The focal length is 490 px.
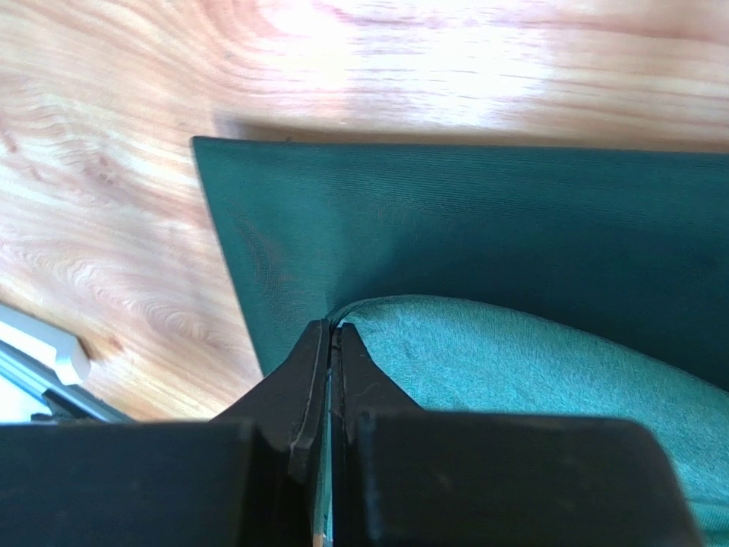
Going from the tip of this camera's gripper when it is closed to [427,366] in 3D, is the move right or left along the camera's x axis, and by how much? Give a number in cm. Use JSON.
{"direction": "right", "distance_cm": 3.3}

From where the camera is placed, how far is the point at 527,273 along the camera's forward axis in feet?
0.51

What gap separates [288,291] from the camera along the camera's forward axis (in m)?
0.21

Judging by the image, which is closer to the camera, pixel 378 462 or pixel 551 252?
pixel 378 462

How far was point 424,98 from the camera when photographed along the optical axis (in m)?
0.14

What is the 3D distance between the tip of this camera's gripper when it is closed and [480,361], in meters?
0.05

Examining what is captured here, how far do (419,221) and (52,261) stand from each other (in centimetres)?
30.4

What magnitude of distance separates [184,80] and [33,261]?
0.27 metres

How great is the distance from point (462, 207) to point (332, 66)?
2.33 inches

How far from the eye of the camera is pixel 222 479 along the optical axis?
3.1cm

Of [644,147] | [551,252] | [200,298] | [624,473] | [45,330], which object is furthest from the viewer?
[45,330]

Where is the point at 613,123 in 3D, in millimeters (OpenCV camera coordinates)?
(61, -37, 123)

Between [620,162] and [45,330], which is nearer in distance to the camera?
[620,162]

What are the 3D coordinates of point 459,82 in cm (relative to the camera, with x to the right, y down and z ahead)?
(2.6, -5.2, 13.5)

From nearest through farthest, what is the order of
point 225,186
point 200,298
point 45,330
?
point 225,186
point 200,298
point 45,330

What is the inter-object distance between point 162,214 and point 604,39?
20.1 centimetres

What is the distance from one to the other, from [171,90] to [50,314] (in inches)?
12.22

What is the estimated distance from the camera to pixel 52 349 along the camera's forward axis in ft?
1.28

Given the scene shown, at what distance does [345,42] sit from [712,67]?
91 mm

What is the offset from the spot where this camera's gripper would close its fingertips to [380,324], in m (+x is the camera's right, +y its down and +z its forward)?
(0.017, 0.000, 0.018)

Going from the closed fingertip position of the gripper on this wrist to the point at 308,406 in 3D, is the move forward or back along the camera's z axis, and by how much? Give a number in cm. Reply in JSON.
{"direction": "back", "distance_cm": 6.8}

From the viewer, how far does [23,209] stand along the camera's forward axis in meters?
0.32

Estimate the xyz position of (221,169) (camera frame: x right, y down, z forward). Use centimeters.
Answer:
(-5.6, -4.1, 18.8)

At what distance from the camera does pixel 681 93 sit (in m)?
0.11

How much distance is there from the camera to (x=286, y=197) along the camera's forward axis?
0.18 metres

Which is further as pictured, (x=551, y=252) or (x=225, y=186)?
(x=225, y=186)

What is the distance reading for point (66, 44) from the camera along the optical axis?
0.666 ft
